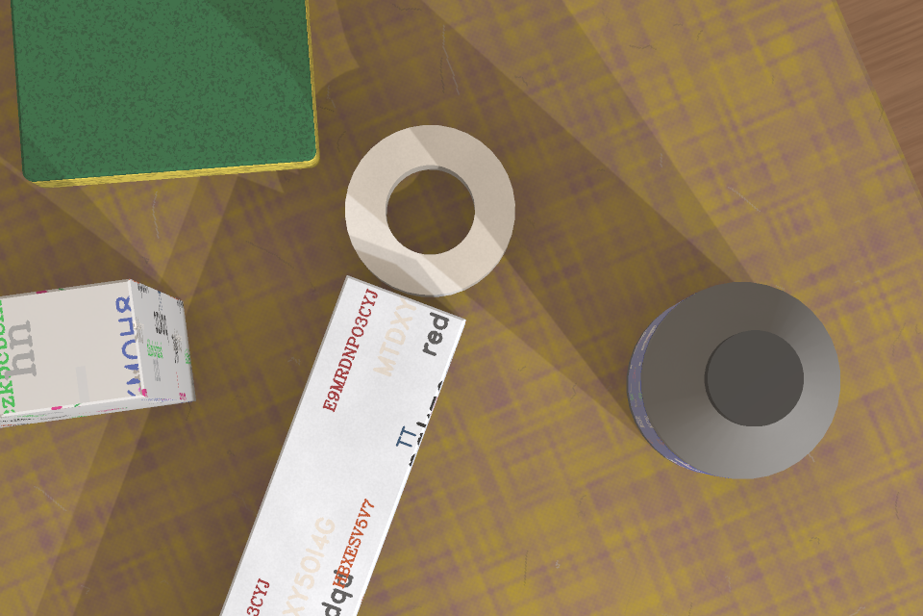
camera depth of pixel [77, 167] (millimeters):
1061
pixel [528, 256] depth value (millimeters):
1095
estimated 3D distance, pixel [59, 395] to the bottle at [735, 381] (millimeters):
208
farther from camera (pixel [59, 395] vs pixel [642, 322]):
pixel [642, 322]
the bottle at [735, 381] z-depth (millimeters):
940
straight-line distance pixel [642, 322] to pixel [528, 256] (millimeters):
48
